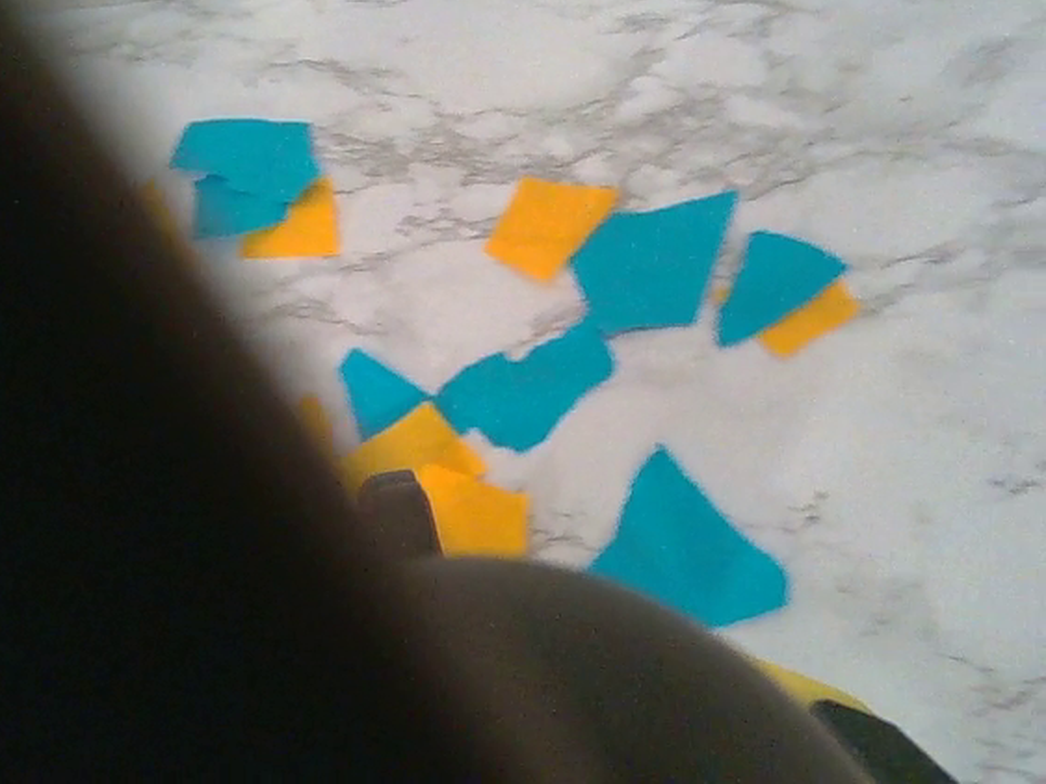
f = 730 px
(1) How wide is the paper scraps @ (656,264), for grasping purposes?
Solution: Roughly 6.6 centimeters.
